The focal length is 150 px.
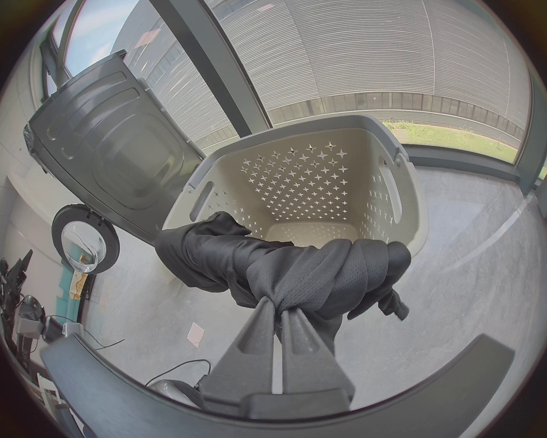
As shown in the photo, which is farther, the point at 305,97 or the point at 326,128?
the point at 305,97

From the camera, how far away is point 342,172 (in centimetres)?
31.6

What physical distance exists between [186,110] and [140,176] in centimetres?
55.2

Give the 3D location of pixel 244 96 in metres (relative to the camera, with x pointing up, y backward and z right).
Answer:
(0.485, -0.478, -0.114)

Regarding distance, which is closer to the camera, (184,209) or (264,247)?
(264,247)

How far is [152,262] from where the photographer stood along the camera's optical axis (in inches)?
33.19

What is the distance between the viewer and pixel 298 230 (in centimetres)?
53.8

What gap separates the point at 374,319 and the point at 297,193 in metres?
0.417

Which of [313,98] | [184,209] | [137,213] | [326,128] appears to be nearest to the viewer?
[326,128]

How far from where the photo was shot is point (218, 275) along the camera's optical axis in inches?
7.77

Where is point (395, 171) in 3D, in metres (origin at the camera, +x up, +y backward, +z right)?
(0.058, -0.146, 0.151)

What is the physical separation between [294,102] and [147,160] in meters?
0.604

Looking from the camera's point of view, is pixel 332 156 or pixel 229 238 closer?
pixel 229 238

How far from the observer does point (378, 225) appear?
9.35 inches

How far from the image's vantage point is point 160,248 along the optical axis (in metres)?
0.203

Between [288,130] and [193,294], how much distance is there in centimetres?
71.9

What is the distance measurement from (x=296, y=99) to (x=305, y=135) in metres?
0.410

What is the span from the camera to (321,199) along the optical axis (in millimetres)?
420

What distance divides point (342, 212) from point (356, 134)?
0.258 meters

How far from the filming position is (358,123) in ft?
0.681

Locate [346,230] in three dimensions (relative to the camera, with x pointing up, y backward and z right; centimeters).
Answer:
(-3.9, -45.7, 23.8)

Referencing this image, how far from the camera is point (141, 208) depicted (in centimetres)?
36.9

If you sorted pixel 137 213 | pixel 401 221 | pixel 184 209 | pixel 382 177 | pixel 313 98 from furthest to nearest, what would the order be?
pixel 313 98
pixel 137 213
pixel 184 209
pixel 382 177
pixel 401 221
